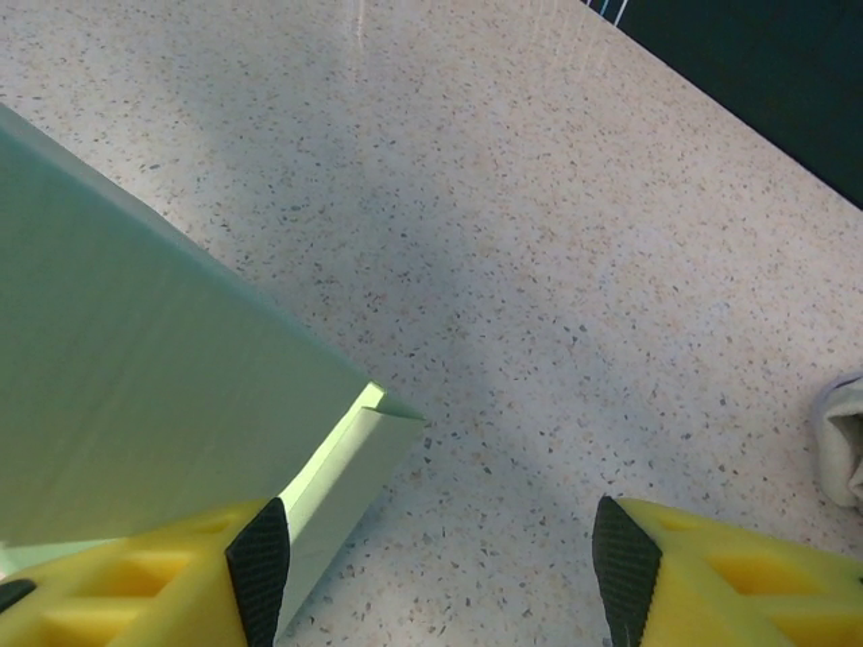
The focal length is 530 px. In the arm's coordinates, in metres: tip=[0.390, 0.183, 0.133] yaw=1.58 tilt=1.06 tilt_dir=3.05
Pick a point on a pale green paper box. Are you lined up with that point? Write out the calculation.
Pale green paper box: pixel (166, 398)
Going straight down, the gripper lands at: (386, 609)
Error right in the image ≈ -0.043 m
Error up in the image ≈ 0.009 m
Image right, in the arm's axes = (cos(yaw), sin(yaw)) = (cos(1.58), sin(1.58)) = (-0.009, 1.000)
Image up, in the arm's axes = (-sin(yaw), cos(yaw)) = (-1.000, -0.009)
Move = error right × image right + error up × image up = -0.043 × (-0.009, 1.000) + 0.009 × (-1.000, -0.009) = (-0.009, -0.043) m
New position = tip + move = (0.390, 0.183) + (-0.009, -0.043) = (0.381, 0.140) m
Distance to move = √((-0.009)² + (-0.043)²) = 0.044 m
Lined up (within 0.02 m)? 0.044 ≥ 0.02, so no
